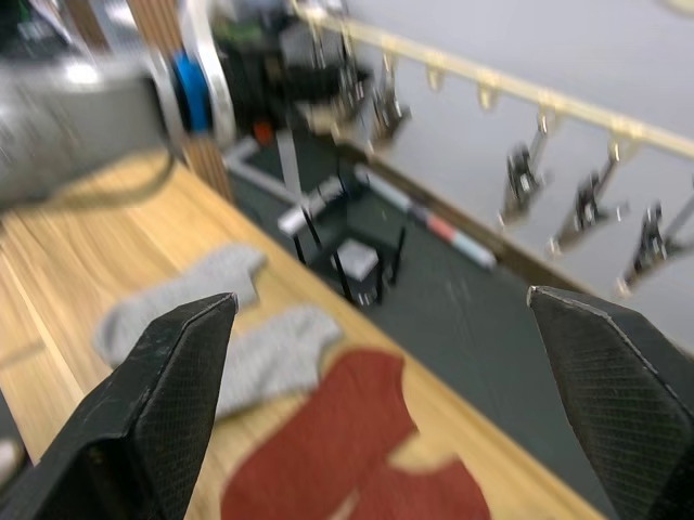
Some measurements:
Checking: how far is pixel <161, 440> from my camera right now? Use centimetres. 6.4 cm
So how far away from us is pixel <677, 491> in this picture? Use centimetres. 6.1 cm
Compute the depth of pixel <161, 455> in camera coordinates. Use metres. 0.064 m
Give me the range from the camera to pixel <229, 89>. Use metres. 0.265 m
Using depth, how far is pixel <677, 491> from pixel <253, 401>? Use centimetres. 35.1 cm
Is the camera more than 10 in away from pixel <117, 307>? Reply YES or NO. YES
